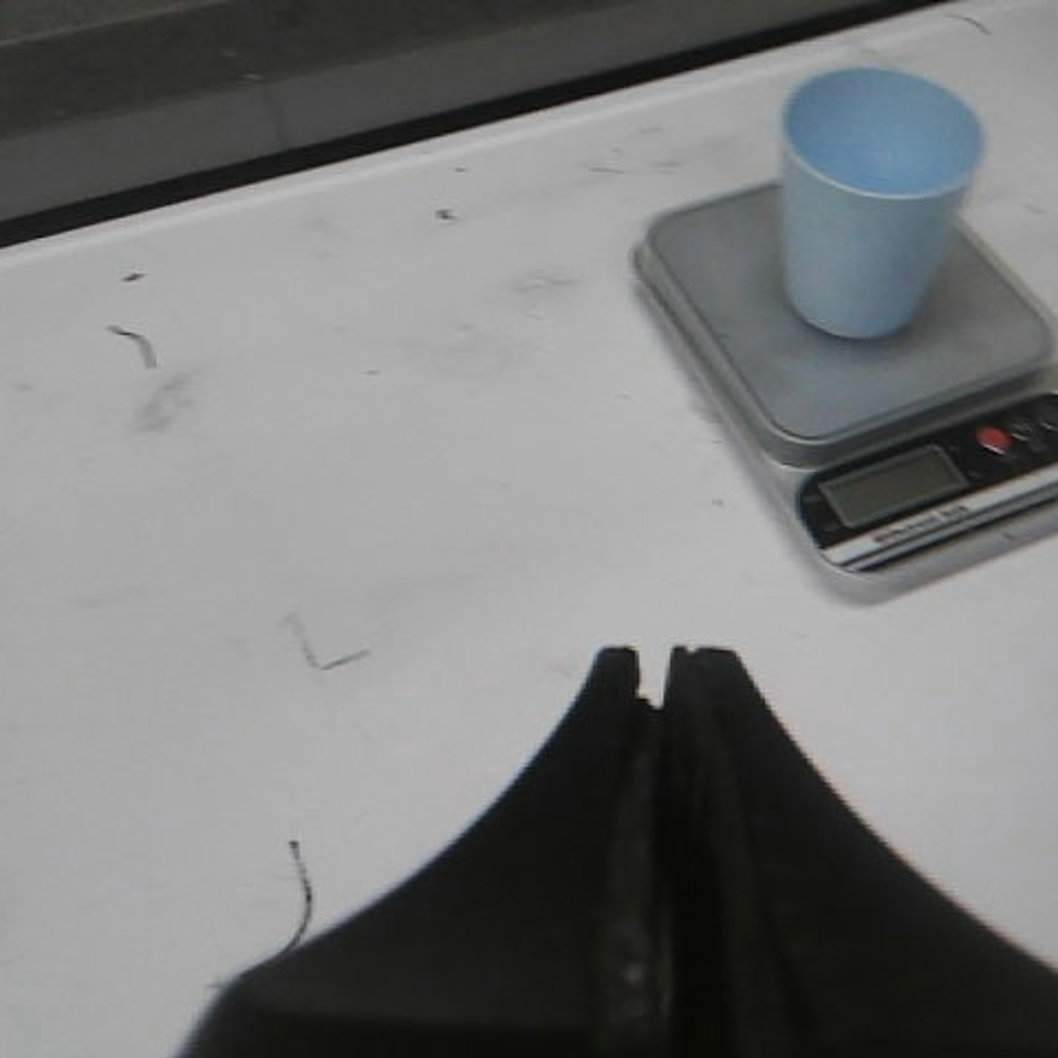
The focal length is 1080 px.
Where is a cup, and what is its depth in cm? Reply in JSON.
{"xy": [884, 148], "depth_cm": 43.5}
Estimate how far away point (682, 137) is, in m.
0.591
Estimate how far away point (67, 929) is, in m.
0.333
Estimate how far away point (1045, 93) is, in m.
0.630
